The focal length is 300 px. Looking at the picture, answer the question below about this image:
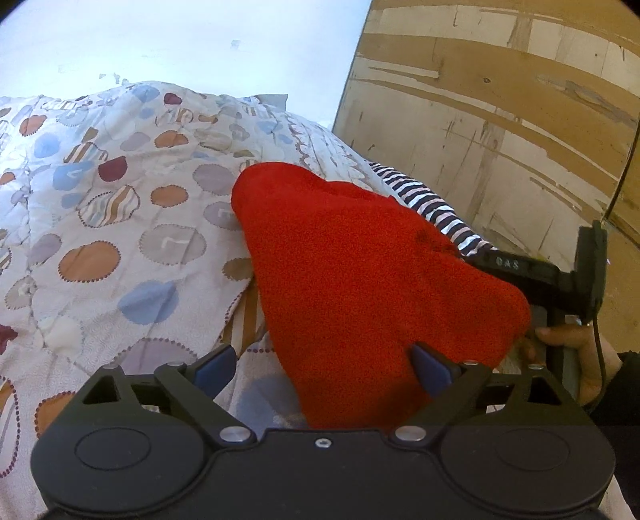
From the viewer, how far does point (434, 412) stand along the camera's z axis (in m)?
0.07

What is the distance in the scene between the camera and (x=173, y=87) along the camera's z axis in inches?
20.11

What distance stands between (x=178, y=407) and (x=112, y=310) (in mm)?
164

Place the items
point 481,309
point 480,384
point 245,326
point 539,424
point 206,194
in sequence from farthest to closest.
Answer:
point 206,194 > point 245,326 > point 481,309 > point 480,384 > point 539,424

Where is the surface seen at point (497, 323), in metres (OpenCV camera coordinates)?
(0.101, 0.028, 0.153)

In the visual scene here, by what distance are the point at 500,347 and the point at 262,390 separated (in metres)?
0.15

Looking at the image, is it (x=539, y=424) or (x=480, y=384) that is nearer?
(x=539, y=424)

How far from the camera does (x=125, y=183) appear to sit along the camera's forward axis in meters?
0.30

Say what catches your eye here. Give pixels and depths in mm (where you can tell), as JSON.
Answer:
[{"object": "plywood wall", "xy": [500, 120], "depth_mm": 686}, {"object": "red fleece garment", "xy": [360, 280]}]

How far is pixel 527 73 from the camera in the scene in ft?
1.83

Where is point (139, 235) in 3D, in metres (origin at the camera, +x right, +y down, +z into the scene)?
(-0.186, -0.041, 0.259)

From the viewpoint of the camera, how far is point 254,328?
0.22 meters

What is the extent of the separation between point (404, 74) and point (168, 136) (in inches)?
39.78

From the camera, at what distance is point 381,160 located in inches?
46.62

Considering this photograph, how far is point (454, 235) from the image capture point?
58.1cm

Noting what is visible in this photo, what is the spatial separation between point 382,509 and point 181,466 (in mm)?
39

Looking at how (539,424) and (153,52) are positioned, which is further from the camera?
(153,52)

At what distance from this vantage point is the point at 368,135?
1233 millimetres
